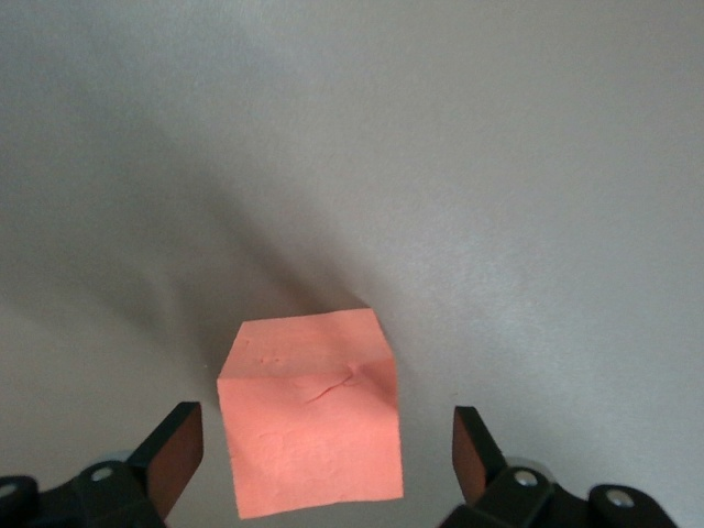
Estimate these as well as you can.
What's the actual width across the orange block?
0.054 m

